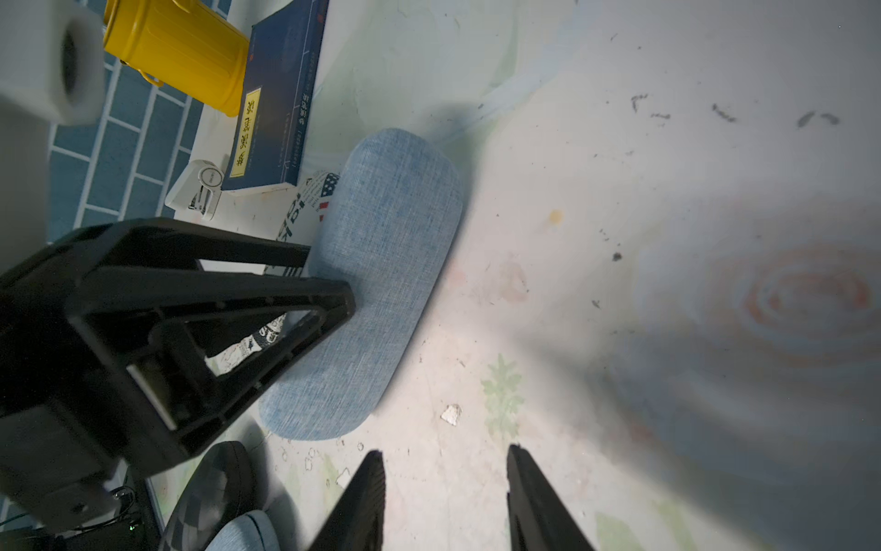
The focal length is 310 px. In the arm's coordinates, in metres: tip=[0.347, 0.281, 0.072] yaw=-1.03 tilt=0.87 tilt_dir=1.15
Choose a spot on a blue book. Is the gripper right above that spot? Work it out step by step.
Blue book: at (286, 37)
Spot straight below the gripper: (519, 426)
Error right in the picture ~ -0.225 m
Error up in the picture ~ 0.327 m
Picture right, in the arm's axes = (cos(yaw), sin(yaw)) = (cos(-1.03), sin(-1.03)) = (0.515, -0.857)
Picture up, in the arm's axes = (-sin(yaw), cos(yaw)) = (0.857, 0.515)
Move = error right * picture right + error up * picture up = -0.225 * (0.515, -0.857) + 0.327 * (0.857, 0.515) = (0.164, 0.361) m
New position = tip + move = (0.347, 0.281) + (0.164, 0.361) = (0.511, 0.642) m
Distance to move = sqrt(0.164**2 + 0.361**2) = 0.397 m
Lined up (within 0.02 m)? 0.397 >= 0.02, so no
